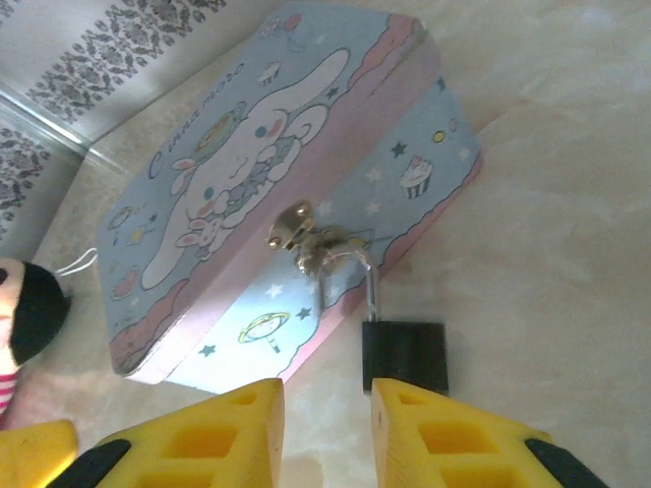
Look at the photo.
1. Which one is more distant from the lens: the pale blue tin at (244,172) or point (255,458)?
I'd go with the pale blue tin at (244,172).
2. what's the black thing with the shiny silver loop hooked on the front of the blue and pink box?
it's a padlock.
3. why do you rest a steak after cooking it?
so it keeps its juices
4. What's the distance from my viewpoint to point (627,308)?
129 millimetres.
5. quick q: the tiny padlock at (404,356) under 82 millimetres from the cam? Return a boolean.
False
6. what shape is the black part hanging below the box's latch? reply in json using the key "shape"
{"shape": "rectangular"}
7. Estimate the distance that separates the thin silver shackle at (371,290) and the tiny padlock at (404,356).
Best guess: 31 millimetres.
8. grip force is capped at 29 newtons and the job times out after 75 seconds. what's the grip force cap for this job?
the grip force is capped at 29 newtons.
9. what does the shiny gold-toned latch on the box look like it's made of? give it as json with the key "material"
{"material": "metal"}
